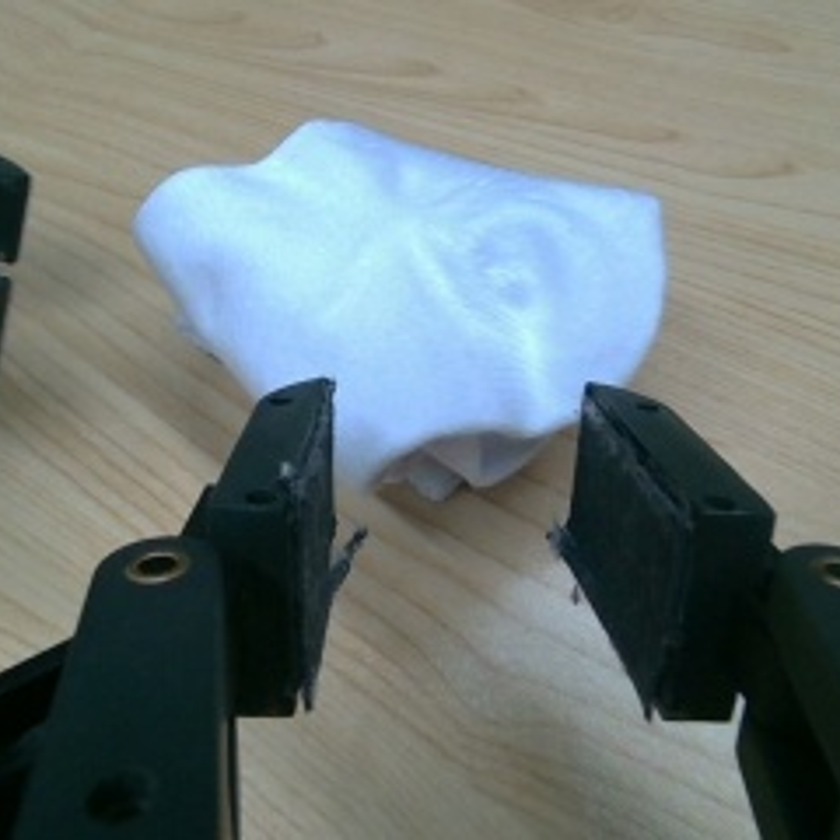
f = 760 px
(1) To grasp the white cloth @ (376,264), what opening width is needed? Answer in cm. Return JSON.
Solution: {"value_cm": 10.1}
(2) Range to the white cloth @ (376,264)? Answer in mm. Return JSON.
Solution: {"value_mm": 141}
